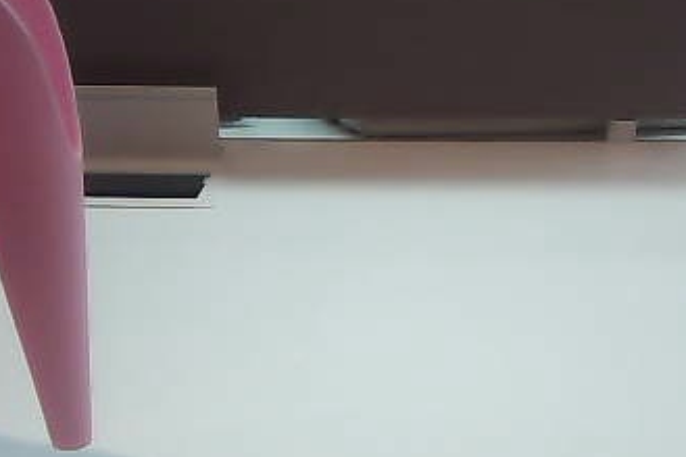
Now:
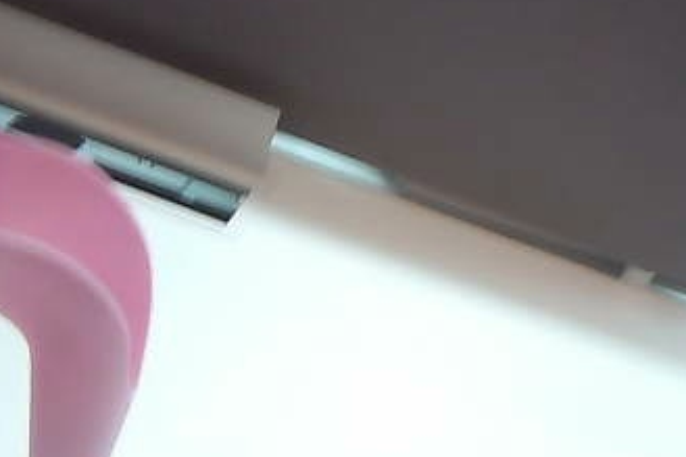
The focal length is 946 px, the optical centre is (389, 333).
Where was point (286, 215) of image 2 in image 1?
[254, 180]
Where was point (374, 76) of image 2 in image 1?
[293, 22]
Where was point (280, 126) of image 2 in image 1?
[223, 109]
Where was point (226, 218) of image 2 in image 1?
[193, 195]
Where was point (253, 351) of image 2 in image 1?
[253, 280]
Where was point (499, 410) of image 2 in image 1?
[521, 260]
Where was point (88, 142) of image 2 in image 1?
hidden
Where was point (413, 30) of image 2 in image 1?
out of view
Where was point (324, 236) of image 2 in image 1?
[296, 184]
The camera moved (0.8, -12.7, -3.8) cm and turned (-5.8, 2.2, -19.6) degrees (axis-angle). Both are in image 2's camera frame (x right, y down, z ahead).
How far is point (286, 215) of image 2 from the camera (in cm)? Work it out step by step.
In image 1: (254, 180)
Lens distortion: small
Without the rotation = (254, 180) rotated by (5.8, -2.2, 19.6) degrees = (291, 36)
Shift in y = 36 - 215 = -179 px
Pixels from centre = 36 - 333 = -297 px
Depth = (focal length * move down - pixels from centre * move ahead) / shift = (946 * (-12.7) - (-297) * (-3.8)) / (-179) = (-12014.2 - 1128.6) / (-179) = -13142.8 / (-179) = 73.4 cm
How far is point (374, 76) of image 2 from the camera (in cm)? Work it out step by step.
In image 1: (293, 22)
Lens distortion: small
Without the rotation = (293, 22) rotated by (5.8, -2.2, 19.6) degrees = (384, -109)
Shift in y = -109 - 76 = -185 px
Pixels from centre = -109 - 333 = -442 px
Depth = (focal length * move down - pixels from centre * move ahead) / shift = (946 * (-12.7) - (-442) * (-3.8)) / (-185) = (-12014.2 - 1679.6) / (-185) = -13693.8 / (-185) = 74.0 cm
